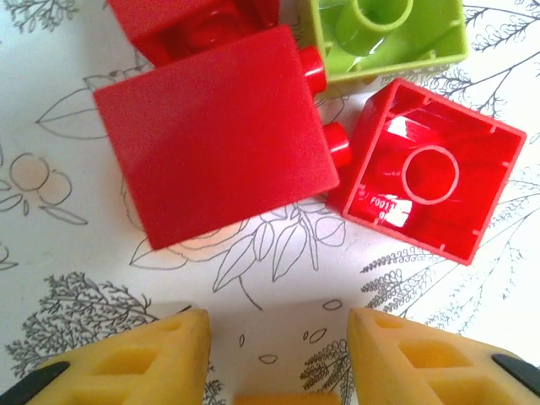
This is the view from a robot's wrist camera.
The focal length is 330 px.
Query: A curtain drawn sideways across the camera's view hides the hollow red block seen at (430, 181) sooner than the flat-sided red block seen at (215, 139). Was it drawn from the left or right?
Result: right
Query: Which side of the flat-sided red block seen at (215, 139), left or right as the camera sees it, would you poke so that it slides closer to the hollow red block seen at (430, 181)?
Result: left
